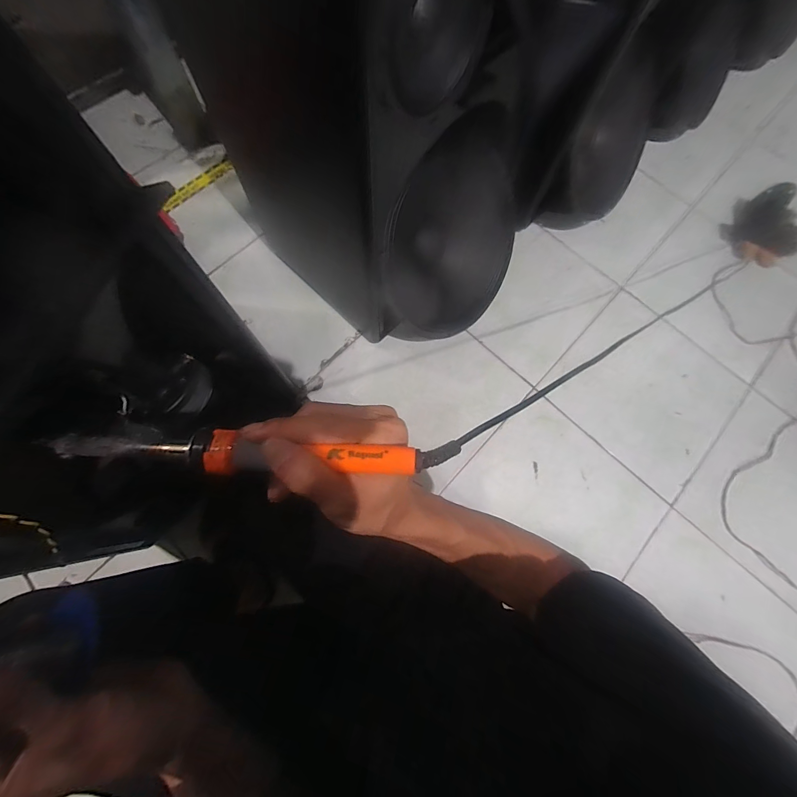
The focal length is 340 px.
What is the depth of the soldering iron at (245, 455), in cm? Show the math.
Edge pixels: (50, 450), (455, 455)
Physical size across the line of sight ≈ 23.1 cm
Apparent size = √((455 - 50)² + (455 - 450)²) = 405 px
Distance from the camera = focal length × physical size / apparent size = 340 × 23.1 / 405 = 19.4 cm
